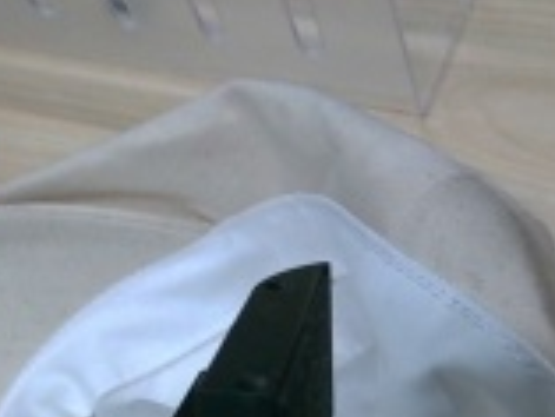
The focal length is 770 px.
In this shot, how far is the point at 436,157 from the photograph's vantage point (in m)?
0.16

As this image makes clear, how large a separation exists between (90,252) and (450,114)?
130 mm

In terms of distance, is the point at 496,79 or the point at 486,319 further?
the point at 496,79

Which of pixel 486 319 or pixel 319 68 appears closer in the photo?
pixel 486 319

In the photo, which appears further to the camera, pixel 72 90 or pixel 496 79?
pixel 72 90

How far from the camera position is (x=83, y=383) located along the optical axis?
0.25 m

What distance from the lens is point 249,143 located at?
219 millimetres

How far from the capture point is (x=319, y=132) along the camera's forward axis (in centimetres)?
18.8

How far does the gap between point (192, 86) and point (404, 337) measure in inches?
7.95

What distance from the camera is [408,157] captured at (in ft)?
0.52

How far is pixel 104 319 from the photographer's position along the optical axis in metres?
0.25

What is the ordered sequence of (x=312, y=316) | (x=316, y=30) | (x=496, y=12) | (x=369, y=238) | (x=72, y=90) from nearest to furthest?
(x=312, y=316) → (x=369, y=238) → (x=316, y=30) → (x=496, y=12) → (x=72, y=90)

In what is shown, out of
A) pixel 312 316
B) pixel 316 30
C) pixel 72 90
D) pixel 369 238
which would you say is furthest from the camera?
pixel 72 90

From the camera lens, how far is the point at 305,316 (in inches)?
3.51

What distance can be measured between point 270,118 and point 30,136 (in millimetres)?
160

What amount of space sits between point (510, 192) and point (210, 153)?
0.10 metres

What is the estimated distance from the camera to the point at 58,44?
34.4 centimetres

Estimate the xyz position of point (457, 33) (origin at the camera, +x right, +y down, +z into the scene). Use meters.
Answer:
(0.069, -0.066, 0.289)

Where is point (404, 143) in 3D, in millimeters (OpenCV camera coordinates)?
(28, -14, 164)

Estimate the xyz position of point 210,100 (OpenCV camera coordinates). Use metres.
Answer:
(-0.017, -0.029, 0.221)

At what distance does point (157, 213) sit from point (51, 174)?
0.03m

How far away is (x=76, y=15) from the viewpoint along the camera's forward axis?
317mm
